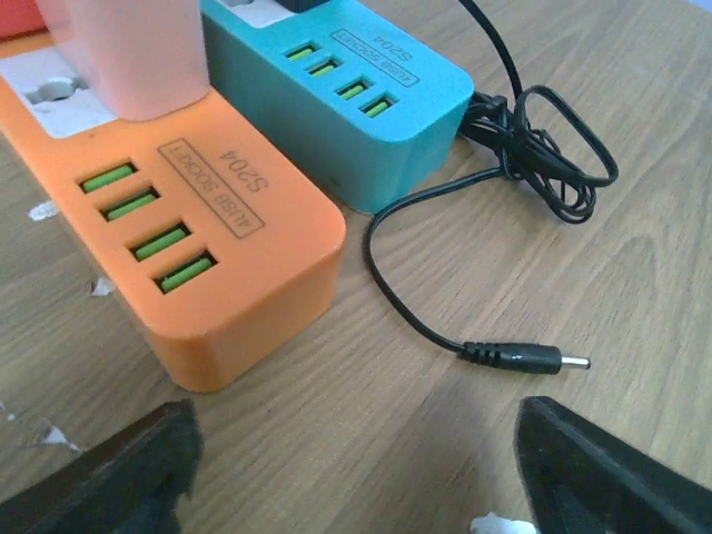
the spot at <340, 336> z-depth: 12 centimetres
camera range to the spot at <605, 196>: 17 centimetres
distance between the spot at <491, 130> and the spot at <303, 299>: 9 centimetres
the spot at <303, 299> z-depth: 10 centimetres
the spot at <233, 83> camera distance: 15 centimetres
sensor-to-spot at <602, 297> distance: 14 centimetres
